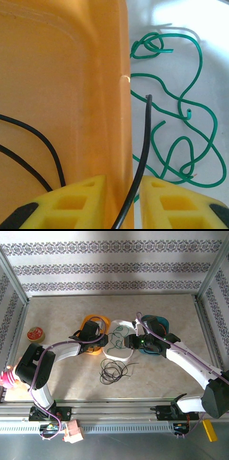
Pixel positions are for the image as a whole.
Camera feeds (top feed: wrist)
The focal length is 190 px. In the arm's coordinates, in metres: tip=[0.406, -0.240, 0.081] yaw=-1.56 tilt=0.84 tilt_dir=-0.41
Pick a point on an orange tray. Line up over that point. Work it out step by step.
Orange tray: pixel (44, 71)
Spot straight below the gripper: (123, 184)
Gap right in the picture ~ -0.044 m
Gap up in the picture ~ 0.081 m
Picture right, in the arm's axes = (cos(yaw), sin(yaw)) = (cos(-1.56), sin(-1.56)) = (0.011, -1.000)
Picture up, in the arm's axes = (-sin(yaw), cos(yaw)) = (1.000, 0.011)
Move = gap right * picture right + gap up * picture up = -0.044 * (0.011, -1.000) + 0.081 * (1.000, 0.011) = (0.081, 0.045) m
Goal = tip + move = (0.406, -0.240) + (0.081, 0.045) = (0.487, -0.195) m
Distance to move = sqrt(0.081**2 + 0.045**2) = 0.093 m
Lined up before the move (within 0.02 m)? 0.093 >= 0.02, so no
